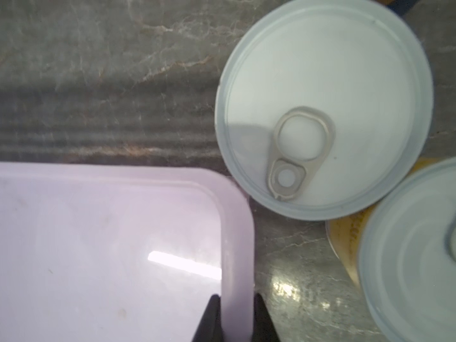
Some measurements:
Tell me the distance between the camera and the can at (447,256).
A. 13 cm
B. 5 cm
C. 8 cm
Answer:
C.
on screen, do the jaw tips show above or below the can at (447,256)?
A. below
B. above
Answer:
A.
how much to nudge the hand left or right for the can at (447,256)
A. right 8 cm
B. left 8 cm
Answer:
A.
